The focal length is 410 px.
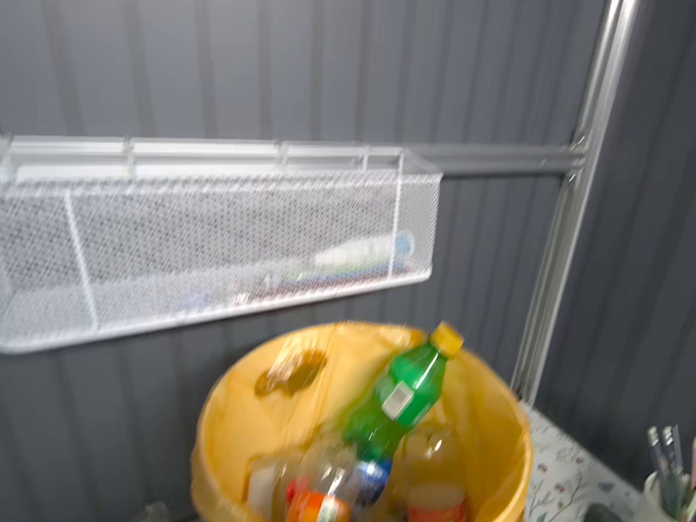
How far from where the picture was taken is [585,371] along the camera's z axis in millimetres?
734

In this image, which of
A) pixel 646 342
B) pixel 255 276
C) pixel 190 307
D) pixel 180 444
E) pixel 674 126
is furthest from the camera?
pixel 646 342

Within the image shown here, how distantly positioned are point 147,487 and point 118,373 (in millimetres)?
170

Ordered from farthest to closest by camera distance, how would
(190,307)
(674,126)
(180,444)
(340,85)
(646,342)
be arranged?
(646,342) > (674,126) > (180,444) > (340,85) > (190,307)

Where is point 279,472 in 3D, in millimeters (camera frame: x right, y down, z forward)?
(-69, 202, 412)

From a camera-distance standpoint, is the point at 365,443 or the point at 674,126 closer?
the point at 365,443

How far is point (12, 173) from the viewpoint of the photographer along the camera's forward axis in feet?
1.160

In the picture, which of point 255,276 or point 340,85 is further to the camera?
point 340,85

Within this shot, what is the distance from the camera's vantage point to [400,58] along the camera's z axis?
1.644ft

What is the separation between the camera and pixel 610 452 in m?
0.703

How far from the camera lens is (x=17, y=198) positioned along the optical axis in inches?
10.95

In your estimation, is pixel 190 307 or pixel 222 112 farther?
pixel 222 112

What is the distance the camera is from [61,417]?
18.05 inches

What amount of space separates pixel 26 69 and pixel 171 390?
32.8 cm

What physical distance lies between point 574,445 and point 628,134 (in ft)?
1.634

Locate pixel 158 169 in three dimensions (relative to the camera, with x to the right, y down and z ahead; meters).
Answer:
(-0.173, -0.077, 0.401)

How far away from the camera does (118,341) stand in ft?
1.513

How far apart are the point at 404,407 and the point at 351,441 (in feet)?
0.242

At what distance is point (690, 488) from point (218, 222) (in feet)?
2.115

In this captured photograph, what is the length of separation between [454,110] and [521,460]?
42.1cm

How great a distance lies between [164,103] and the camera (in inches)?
16.11

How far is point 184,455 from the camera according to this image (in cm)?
54.5

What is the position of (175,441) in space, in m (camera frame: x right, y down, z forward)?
(-0.220, 0.220, 0.533)
